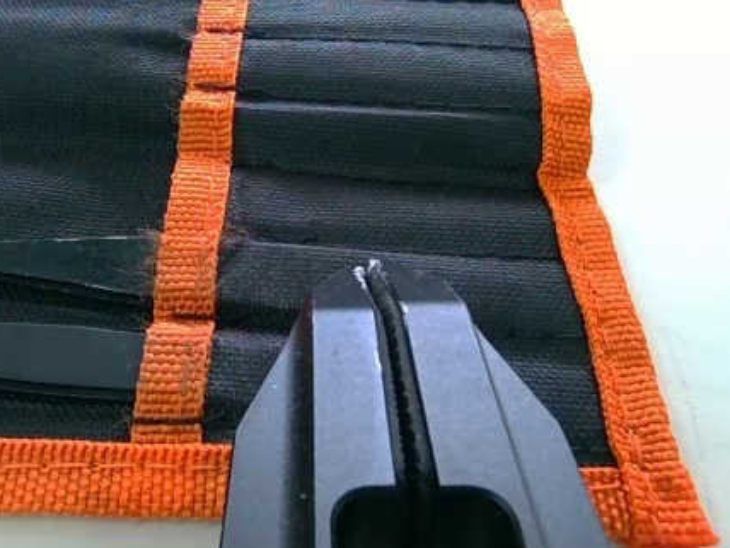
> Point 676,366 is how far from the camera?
Its depth is about 11.2 cm.
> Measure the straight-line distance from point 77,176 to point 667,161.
About 11.4 cm apart.
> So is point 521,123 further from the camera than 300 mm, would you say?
No
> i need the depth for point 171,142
Somewhere near 12.2 cm.
